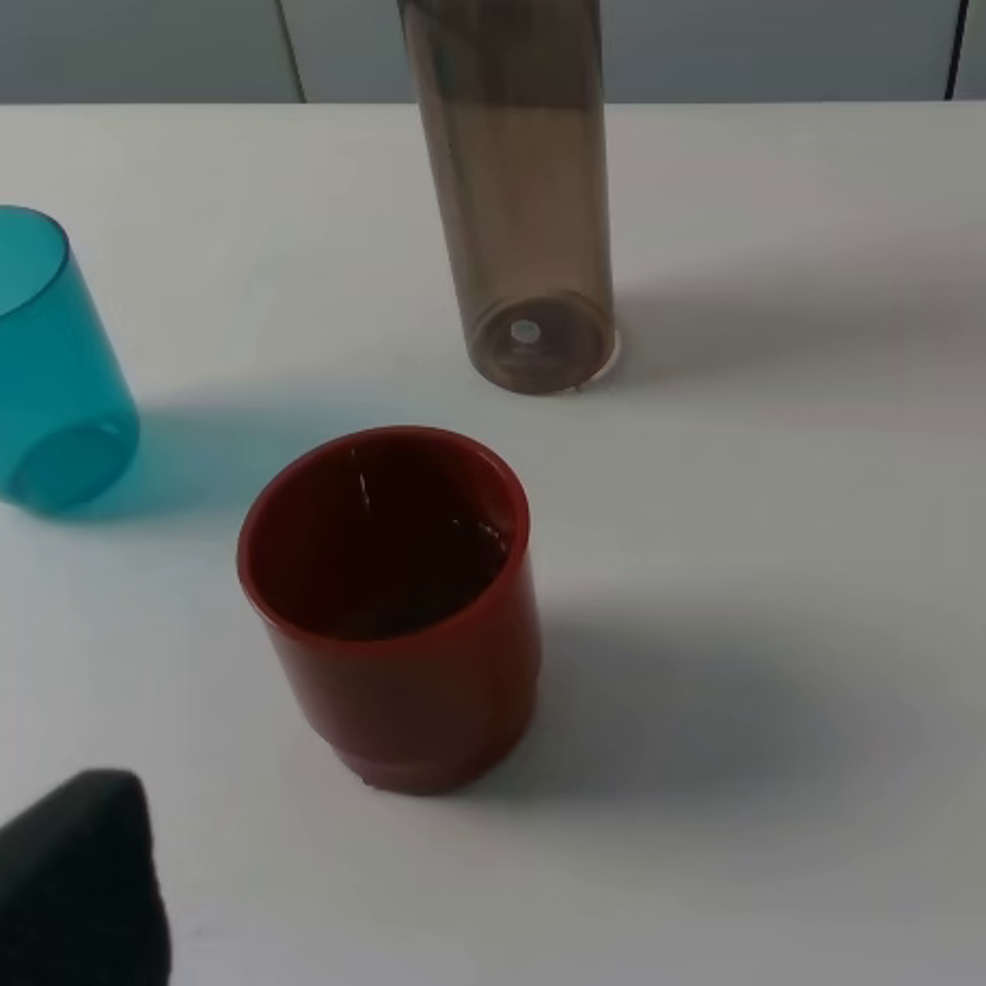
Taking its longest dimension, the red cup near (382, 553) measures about 11.0 centimetres.
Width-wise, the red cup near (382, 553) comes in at 7.1 centimetres.
